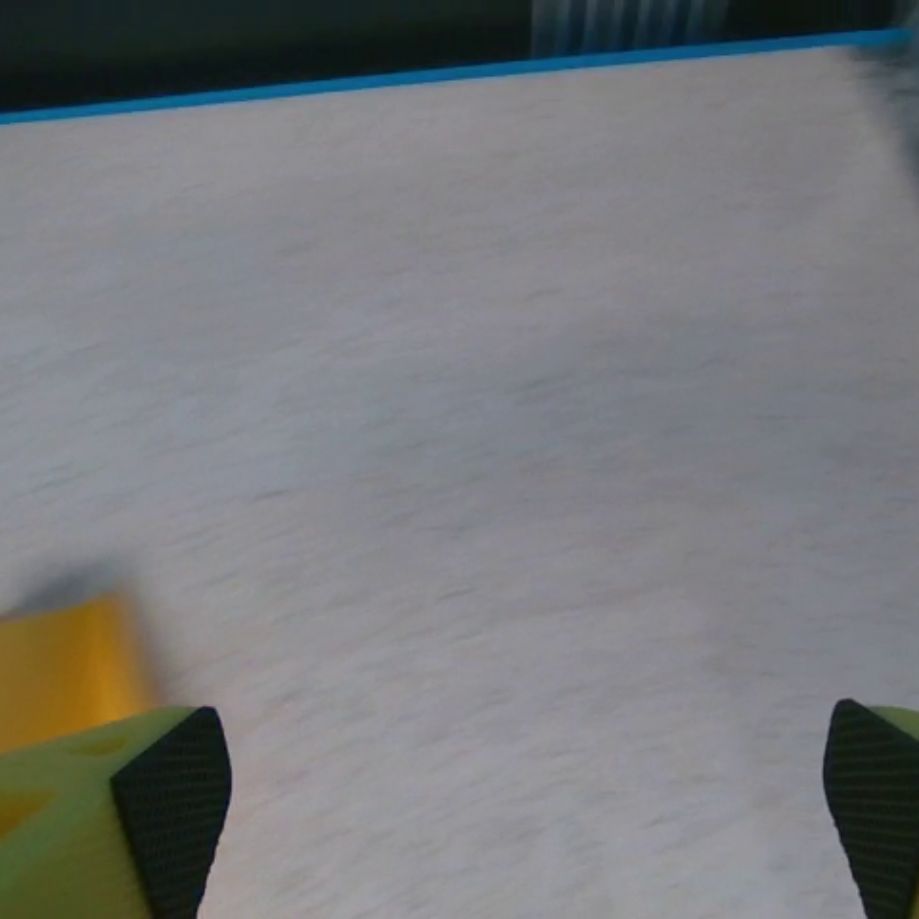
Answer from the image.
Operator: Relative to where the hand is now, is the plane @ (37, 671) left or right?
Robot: left
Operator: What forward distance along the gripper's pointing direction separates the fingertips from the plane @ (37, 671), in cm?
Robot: 16.4
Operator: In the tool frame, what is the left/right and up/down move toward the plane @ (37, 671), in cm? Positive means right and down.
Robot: [-19.7, 13.5]
